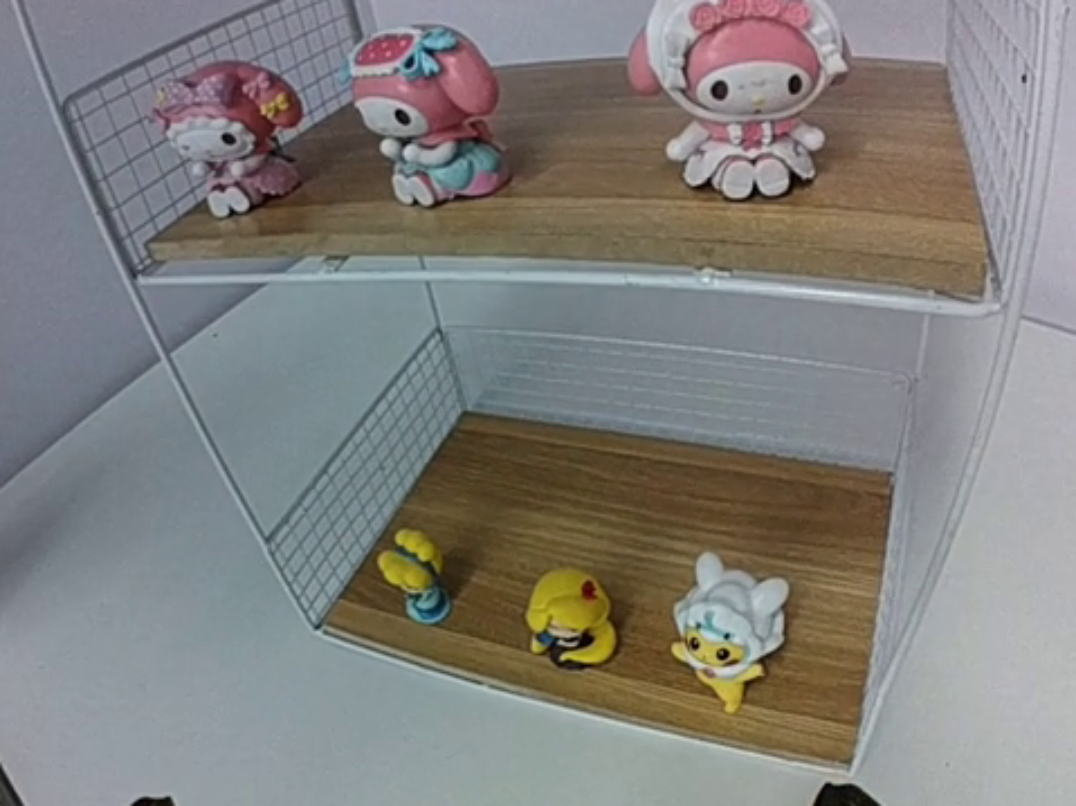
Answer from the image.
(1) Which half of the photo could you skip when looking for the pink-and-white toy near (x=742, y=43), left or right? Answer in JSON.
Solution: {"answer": "left"}
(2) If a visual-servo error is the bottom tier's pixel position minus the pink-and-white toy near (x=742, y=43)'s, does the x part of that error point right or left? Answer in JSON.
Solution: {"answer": "left"}
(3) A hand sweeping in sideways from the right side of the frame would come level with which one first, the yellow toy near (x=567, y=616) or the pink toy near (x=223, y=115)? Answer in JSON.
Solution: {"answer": "the yellow toy"}
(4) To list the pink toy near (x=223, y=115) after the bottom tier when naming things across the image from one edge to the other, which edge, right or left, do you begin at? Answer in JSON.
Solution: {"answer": "right"}
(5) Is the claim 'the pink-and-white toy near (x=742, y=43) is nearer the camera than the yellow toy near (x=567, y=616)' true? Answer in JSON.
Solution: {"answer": "yes"}
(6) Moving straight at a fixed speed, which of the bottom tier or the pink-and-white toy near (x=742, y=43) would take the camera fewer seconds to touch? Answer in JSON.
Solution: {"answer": "the pink-and-white toy"}
